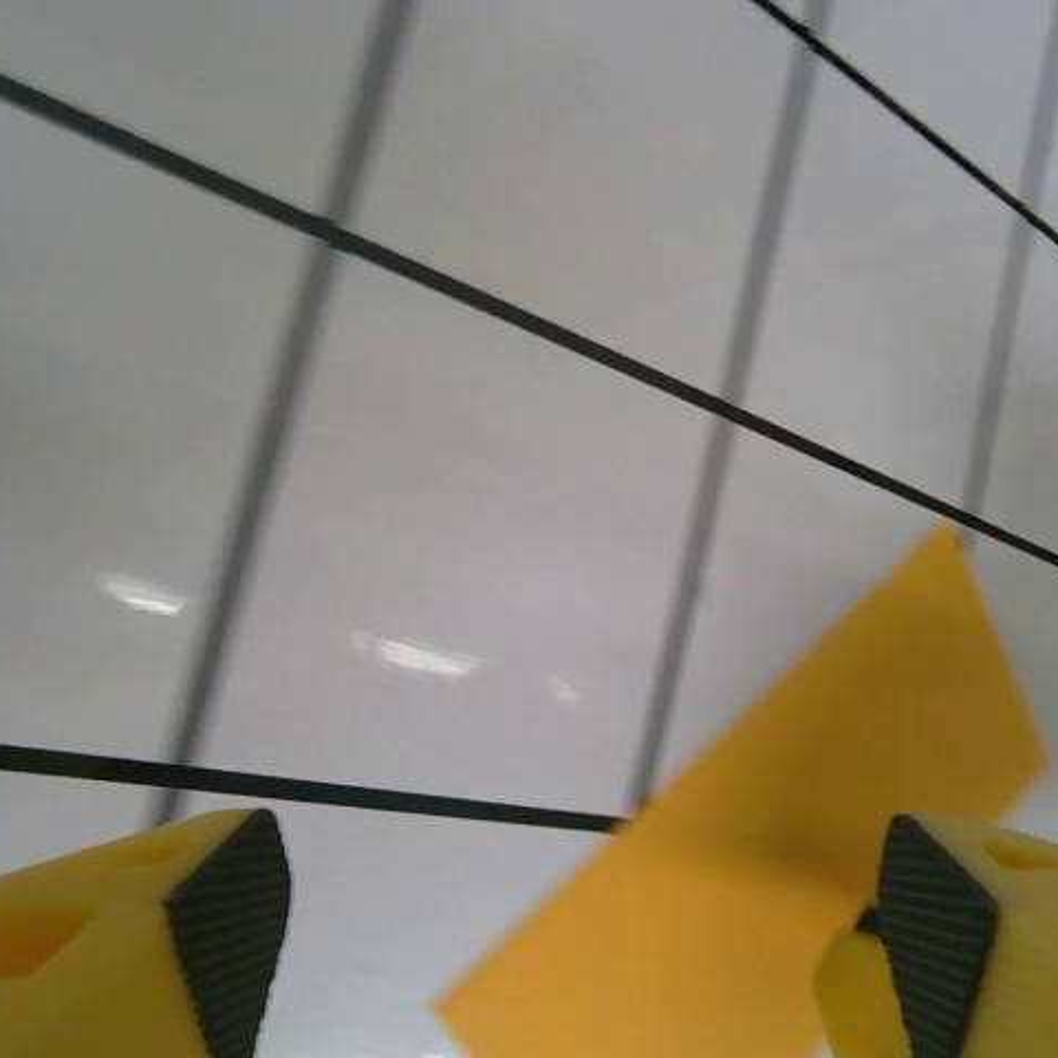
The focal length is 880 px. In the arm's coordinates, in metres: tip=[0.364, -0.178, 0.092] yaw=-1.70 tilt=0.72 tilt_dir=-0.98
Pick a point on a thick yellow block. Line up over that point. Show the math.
Thick yellow block: pixel (679, 946)
Where the gripper would land: (336, 713)
Offset right in the picture ~ 0.083 m
Offset up in the picture ~ -0.066 m
Picture right, in the arm's axes = (cos(yaw), sin(yaw)) = (cos(-1.70), sin(-1.70)) = (-0.129, -0.992)
Picture up, in the arm's axes = (-sin(yaw), cos(yaw)) = (0.992, -0.129)
Move = offset right * picture right + offset up * picture up = 0.083 * (-0.129, -0.992) + (-0.066) * (0.992, -0.129) = (-0.076, -0.074) m
Target = tip + move = (0.364, -0.178) + (-0.076, -0.074) = (0.288, -0.252) m
Length of the move = sqrt((-0.076)**2 + (-0.074)**2) = 0.106 m
Lined up already (within 0.02 m)? 0.106 >= 0.02, so no
